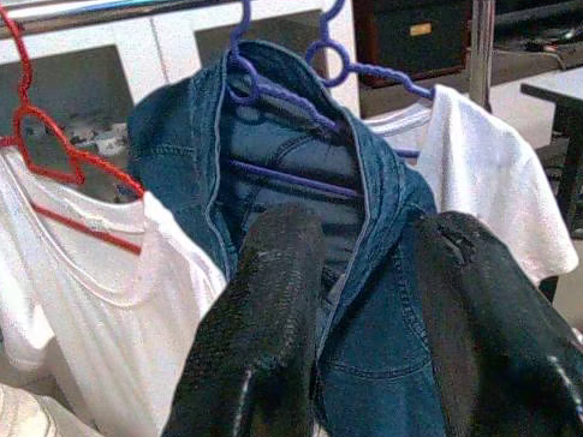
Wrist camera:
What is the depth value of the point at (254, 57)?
36 centimeters
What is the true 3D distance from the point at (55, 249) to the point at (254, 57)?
23 centimeters
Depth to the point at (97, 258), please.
40 centimeters
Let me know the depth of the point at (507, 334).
6 centimeters
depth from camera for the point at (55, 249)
43 centimeters
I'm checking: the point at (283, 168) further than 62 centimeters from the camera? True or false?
False
